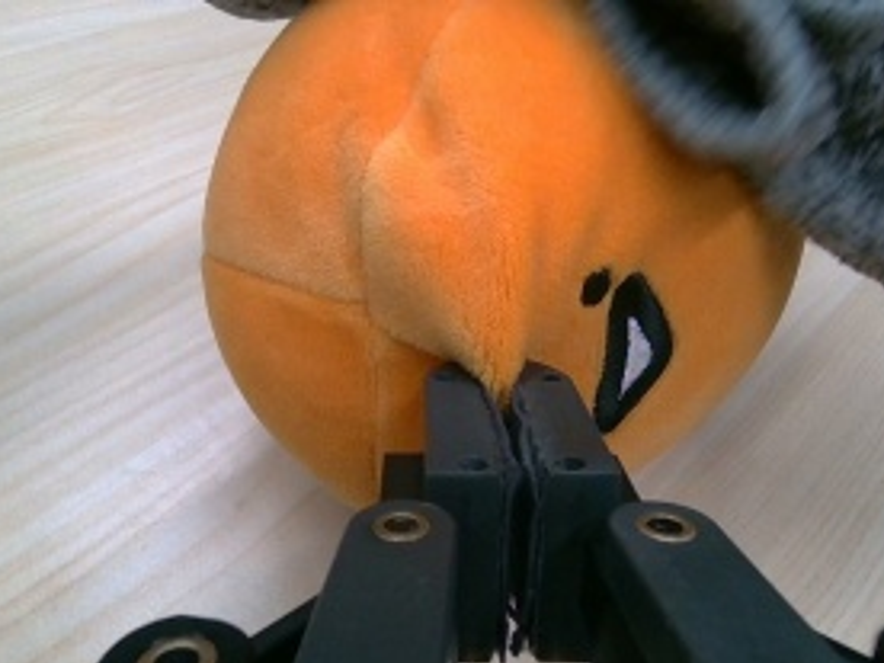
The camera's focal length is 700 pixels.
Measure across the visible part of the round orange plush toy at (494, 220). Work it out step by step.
Physical size ≈ 7.2 cm
Opposite edges: (274, 431), (630, 91)
Size in pixels = √((630 − 274)² + (431 − 91)²) = 492 px
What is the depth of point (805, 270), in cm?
25.9
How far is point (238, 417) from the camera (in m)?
0.185
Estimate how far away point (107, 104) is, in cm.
26.2
